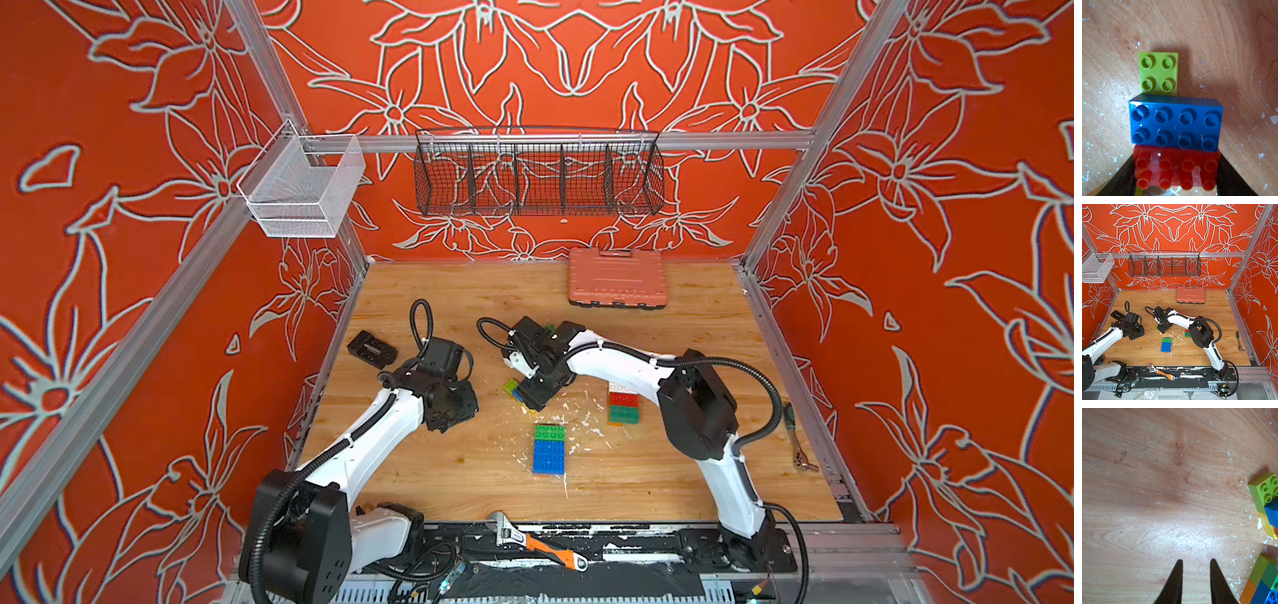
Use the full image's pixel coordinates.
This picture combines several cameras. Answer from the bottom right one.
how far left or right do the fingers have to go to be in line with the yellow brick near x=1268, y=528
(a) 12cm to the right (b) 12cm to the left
(a)
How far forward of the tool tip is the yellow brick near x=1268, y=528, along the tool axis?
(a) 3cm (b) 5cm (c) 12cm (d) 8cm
(d)
